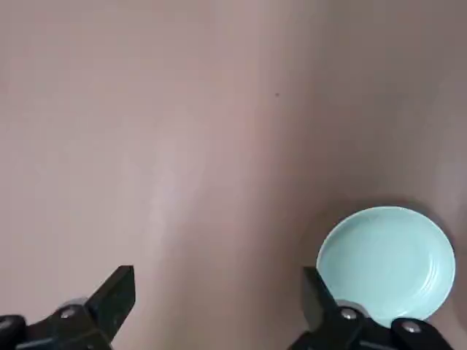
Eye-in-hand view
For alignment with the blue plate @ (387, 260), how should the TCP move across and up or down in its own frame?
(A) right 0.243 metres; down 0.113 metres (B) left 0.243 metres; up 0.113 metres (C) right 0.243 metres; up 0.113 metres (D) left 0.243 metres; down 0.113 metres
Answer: A
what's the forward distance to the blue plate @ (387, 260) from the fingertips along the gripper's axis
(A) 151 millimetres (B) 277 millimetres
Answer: B
